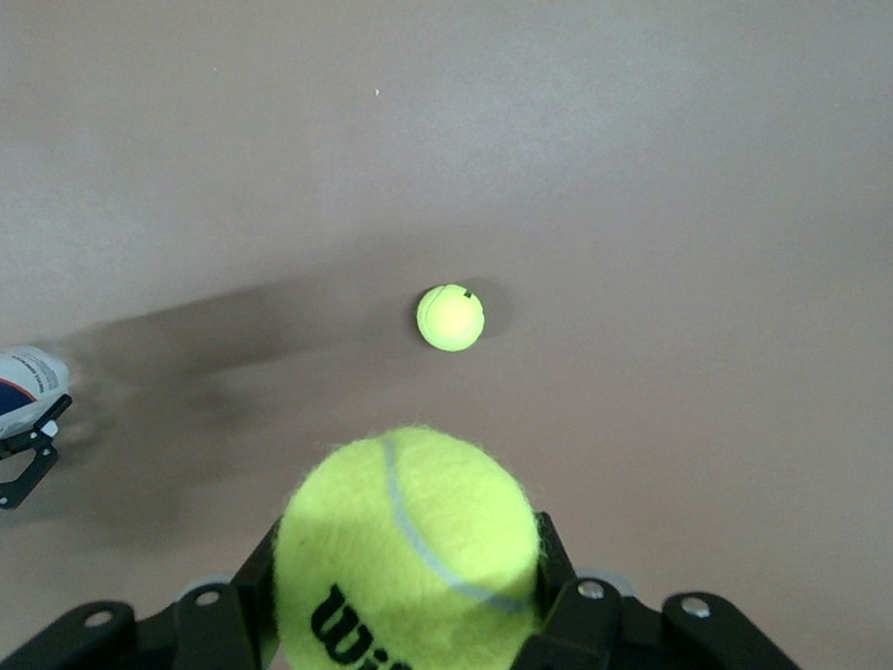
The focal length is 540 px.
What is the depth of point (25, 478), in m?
0.56
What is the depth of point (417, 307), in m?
0.55
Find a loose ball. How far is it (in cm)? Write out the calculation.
Pixel: (452, 316)
Edges: (416, 317), (484, 317)
Apparent span = 484 − 416 = 68 px
Real span ≈ 6.8 cm
Depth = focal length × real span ÷ apparent span = 540 × 6.8 ÷ 68 = 54.0 cm
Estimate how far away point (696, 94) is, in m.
0.53
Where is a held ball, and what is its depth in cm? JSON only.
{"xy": [406, 553], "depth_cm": 10.8}
